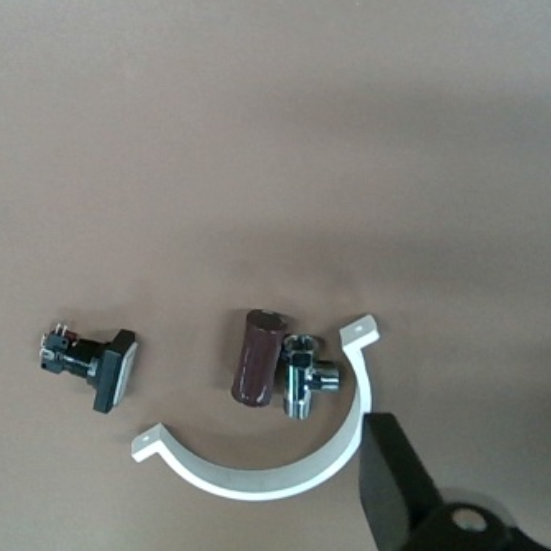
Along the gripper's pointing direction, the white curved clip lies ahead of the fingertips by 11.6 inches.
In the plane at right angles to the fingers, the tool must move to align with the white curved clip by 0.8 inches to the right and 6.7 inches down.
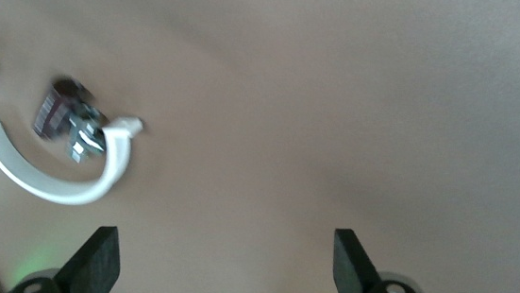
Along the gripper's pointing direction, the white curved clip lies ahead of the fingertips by 9.1 inches.
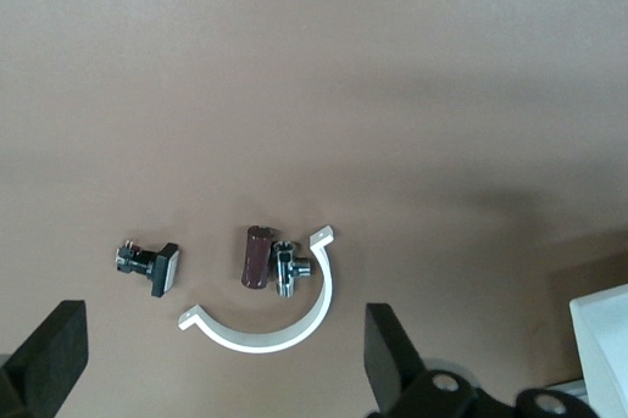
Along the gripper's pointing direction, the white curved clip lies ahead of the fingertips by 13.6 inches.
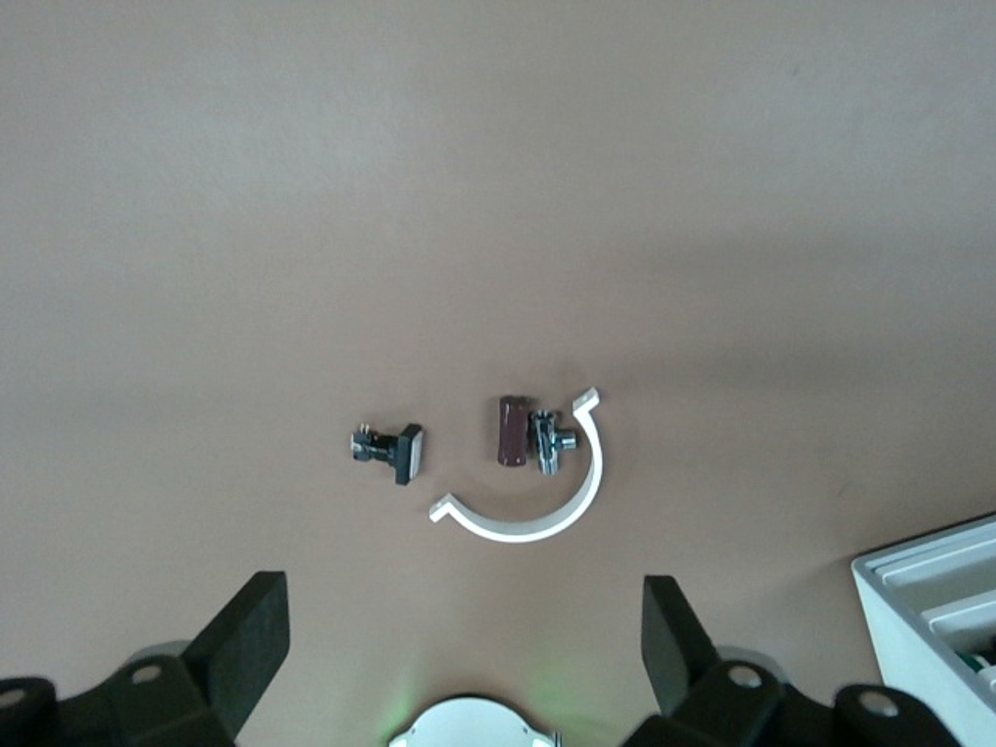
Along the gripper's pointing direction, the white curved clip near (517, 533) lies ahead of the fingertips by 16.3 inches.
